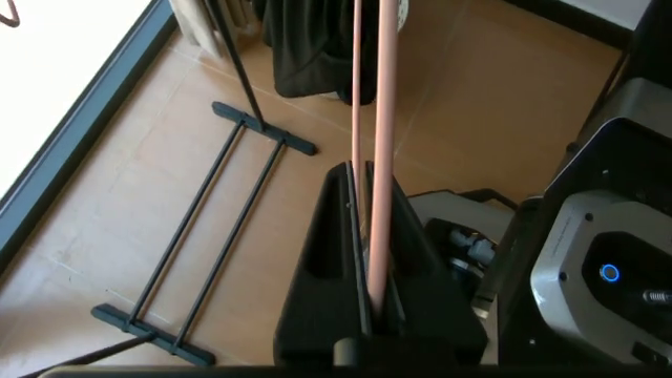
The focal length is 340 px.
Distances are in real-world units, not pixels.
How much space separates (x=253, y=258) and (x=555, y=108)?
1.204 m

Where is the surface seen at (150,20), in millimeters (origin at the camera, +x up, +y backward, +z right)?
(650, -1297, -691)

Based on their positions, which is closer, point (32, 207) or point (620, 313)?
point (620, 313)

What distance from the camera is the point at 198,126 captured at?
4.042ft

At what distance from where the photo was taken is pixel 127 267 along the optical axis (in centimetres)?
110.5

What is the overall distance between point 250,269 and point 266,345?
0.241 metres

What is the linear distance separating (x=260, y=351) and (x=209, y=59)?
106.1 centimetres

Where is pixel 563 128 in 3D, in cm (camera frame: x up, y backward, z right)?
(22.3, -122.0, 83.8)

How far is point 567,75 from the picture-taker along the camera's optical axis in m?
1.273

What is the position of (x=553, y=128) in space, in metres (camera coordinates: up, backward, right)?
(0.223, -1.221, 0.803)

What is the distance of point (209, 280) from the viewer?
1093mm

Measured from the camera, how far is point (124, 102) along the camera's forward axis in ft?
4.130

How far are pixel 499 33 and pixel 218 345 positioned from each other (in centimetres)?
151.3

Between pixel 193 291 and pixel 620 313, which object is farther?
pixel 193 291

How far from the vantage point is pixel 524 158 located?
119.5 centimetres

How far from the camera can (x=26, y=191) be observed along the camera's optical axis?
44.14 inches

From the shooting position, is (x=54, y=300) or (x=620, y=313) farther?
(x=54, y=300)

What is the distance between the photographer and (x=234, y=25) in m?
1.246

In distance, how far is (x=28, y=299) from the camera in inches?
42.44

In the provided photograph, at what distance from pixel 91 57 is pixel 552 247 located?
59.44 inches

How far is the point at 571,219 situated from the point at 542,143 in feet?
3.407
